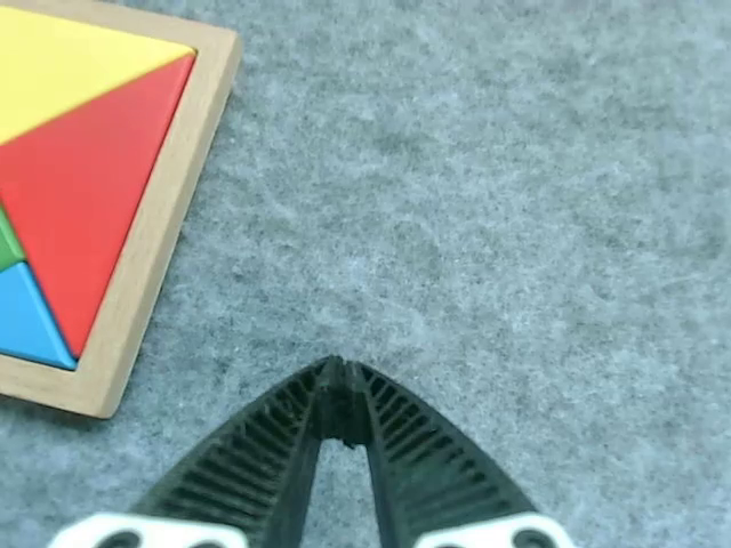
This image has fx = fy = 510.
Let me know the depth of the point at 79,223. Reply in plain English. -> From the viewpoint of this photo, the point at 79,223 is 14.5 cm away.
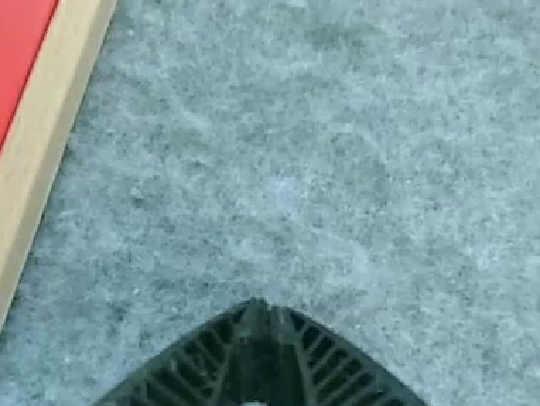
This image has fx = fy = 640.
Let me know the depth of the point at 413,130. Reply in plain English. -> From the viewpoint of this photo, the point at 413,130 is 15.5 cm away.
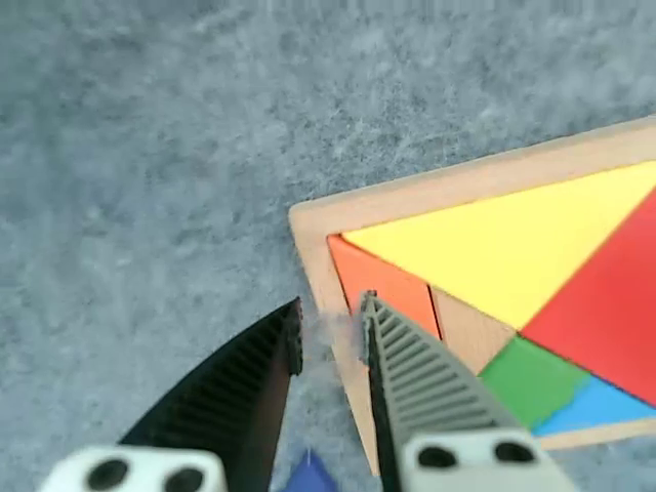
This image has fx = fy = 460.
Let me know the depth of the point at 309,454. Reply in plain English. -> From the viewpoint of this photo, the point at 309,454 is 19.3 cm away.
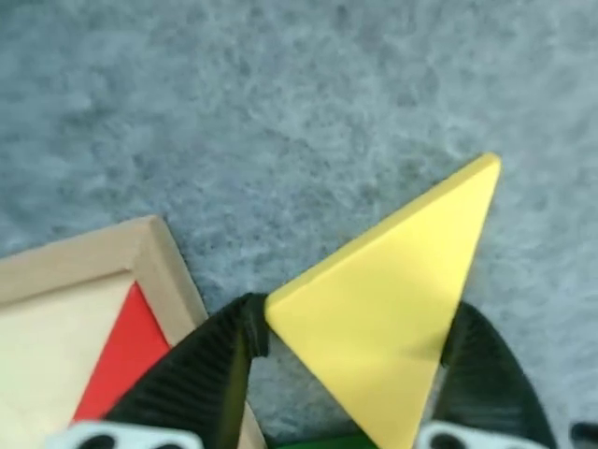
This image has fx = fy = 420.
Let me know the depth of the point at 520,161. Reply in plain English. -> From the viewpoint of this photo, the point at 520,161 is 10.1 cm away.
